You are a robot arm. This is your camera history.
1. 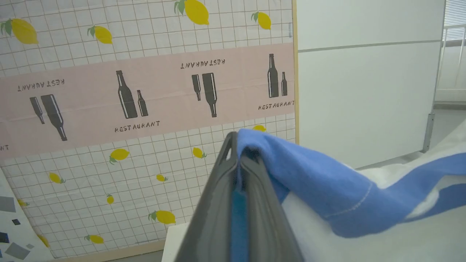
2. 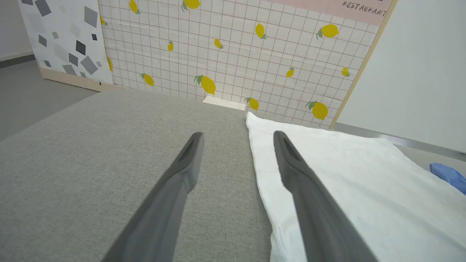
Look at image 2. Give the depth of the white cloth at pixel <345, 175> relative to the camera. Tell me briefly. Looks like 29.2 centimeters.
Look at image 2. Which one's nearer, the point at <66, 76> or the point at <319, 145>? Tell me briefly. The point at <319, 145> is closer to the camera.
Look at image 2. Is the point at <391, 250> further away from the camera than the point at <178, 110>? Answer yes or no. No
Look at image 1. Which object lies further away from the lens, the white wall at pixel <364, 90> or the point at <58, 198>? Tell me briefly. I'd go with the white wall at pixel <364, 90>.
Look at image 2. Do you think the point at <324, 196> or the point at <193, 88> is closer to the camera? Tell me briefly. The closer one is the point at <324, 196>.
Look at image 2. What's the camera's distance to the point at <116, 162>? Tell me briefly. I'd say 25.2 centimeters.
